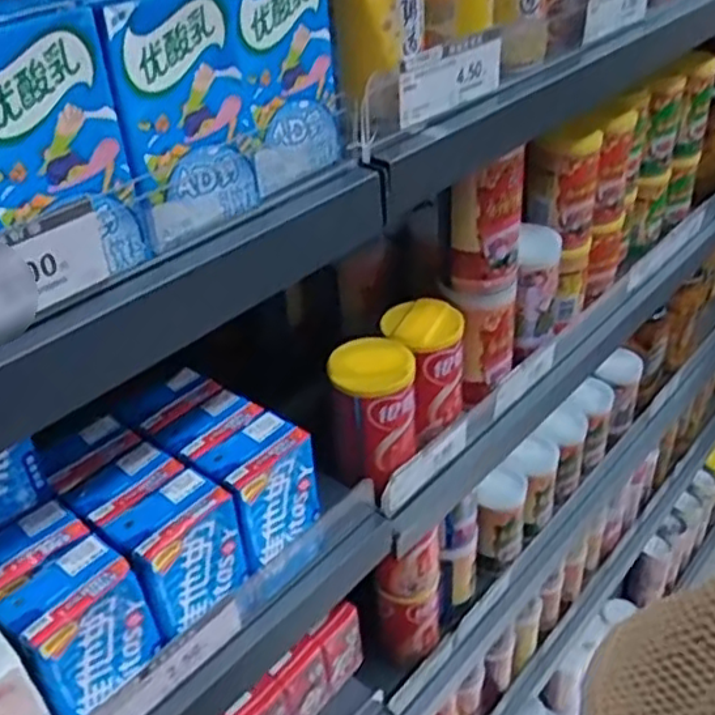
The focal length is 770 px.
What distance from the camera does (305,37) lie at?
0.380 m

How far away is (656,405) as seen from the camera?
113.3cm

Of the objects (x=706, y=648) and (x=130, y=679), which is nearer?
(x=706, y=648)

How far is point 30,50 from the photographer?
277mm

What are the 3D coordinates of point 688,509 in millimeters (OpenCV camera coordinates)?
(679, 311, 1583)

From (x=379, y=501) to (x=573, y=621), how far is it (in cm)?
82.0

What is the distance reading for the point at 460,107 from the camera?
47.7 centimetres

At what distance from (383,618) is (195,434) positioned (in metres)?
0.379

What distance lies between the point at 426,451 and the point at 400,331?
99 mm

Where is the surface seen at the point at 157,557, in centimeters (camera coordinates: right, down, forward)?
(-11.1, 11.0, 42.7)

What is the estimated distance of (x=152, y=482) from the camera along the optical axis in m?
0.471

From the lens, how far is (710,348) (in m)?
1.242

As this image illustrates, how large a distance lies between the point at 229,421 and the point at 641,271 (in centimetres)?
52.4

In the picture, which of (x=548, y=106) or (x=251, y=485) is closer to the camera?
(x=251, y=485)

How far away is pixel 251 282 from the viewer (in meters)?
0.433

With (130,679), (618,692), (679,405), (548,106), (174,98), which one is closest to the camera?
(174,98)

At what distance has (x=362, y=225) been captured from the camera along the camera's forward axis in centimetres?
43.5

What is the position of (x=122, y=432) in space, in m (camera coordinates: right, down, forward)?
(-0.155, 0.049, 0.508)

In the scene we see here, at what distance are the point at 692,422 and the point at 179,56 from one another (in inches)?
55.42

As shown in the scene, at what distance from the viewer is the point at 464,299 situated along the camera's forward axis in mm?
637

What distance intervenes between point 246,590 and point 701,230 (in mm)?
720

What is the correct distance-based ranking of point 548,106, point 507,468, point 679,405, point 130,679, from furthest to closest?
point 679,405
point 507,468
point 548,106
point 130,679

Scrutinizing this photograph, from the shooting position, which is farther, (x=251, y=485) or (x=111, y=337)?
(x=251, y=485)
